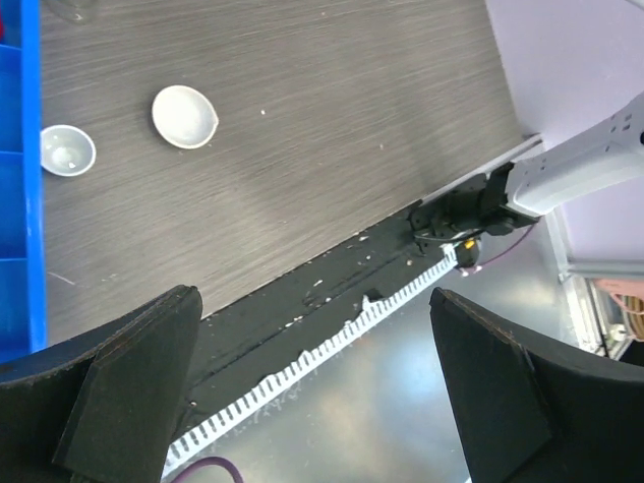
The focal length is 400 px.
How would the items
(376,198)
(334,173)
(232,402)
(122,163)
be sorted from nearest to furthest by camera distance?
1. (122,163)
2. (232,402)
3. (334,173)
4. (376,198)

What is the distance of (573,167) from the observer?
40.9 centimetres

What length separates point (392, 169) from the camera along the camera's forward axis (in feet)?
1.939

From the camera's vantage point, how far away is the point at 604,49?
65.2cm

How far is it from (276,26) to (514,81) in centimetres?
53.2

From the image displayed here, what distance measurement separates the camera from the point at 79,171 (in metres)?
0.348

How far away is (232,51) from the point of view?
46.3cm

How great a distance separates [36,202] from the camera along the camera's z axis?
0.291 metres

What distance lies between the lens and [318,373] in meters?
0.517

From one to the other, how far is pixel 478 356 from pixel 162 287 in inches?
14.91

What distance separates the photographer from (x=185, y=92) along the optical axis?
41.4cm

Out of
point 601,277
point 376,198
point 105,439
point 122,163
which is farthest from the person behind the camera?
point 601,277

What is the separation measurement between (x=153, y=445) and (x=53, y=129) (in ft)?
1.096

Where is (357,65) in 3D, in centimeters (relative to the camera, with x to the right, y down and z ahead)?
(5.0, -24.7, 56.0)

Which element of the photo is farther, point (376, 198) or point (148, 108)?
point (376, 198)

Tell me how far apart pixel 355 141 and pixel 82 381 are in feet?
1.697

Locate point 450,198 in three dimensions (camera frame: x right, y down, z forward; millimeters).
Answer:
(199, -66, 618)

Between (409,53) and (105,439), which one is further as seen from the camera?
(409,53)

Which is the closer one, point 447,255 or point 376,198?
point 376,198

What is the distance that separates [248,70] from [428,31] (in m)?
0.334

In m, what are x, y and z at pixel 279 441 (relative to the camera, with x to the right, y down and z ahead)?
(-0.052, 0.246, 0.486)

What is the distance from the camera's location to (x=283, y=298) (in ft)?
1.616

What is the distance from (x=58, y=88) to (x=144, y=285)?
0.666ft
